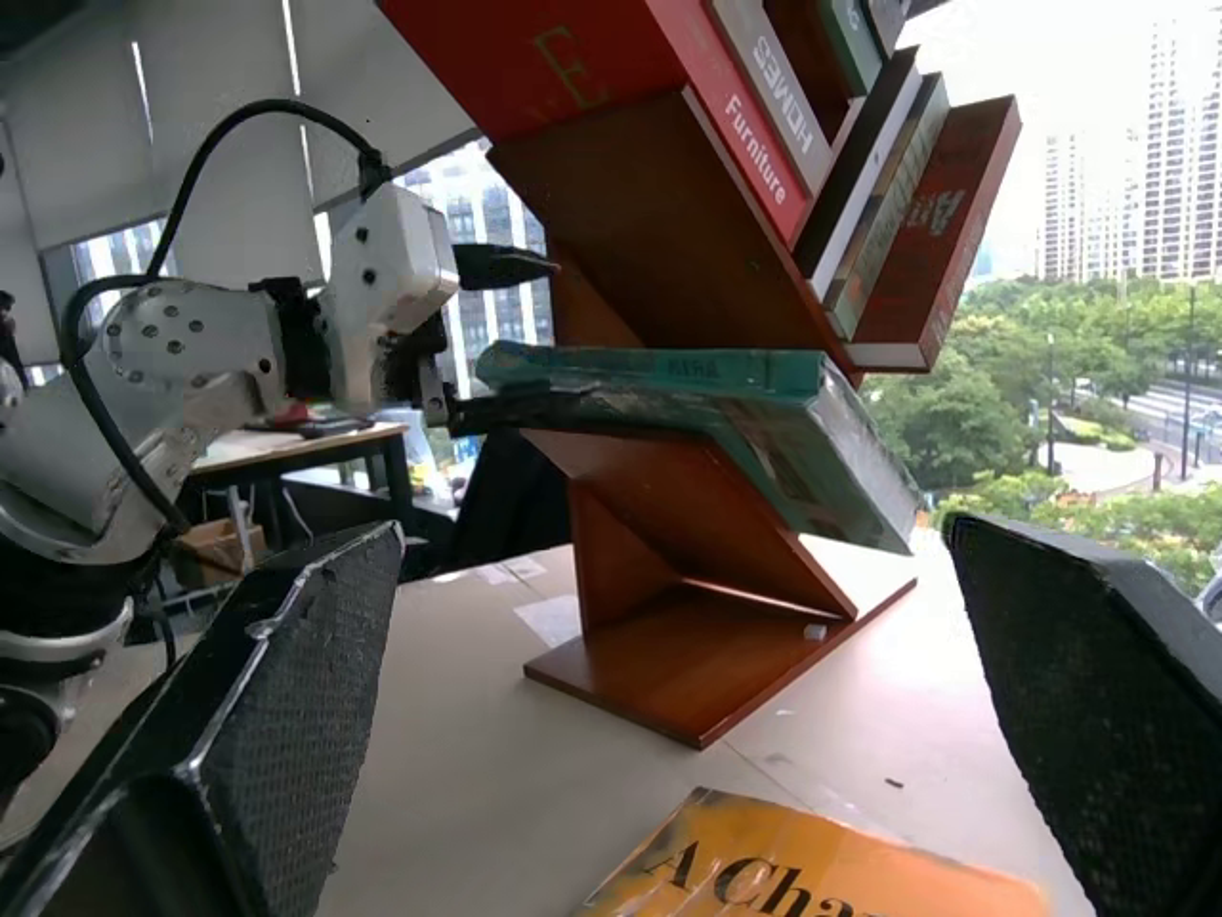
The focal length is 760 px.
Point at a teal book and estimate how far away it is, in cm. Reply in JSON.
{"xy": [688, 409], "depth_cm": 37.2}
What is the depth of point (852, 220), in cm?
41.4
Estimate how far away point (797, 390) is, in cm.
31.9
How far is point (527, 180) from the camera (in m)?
0.429
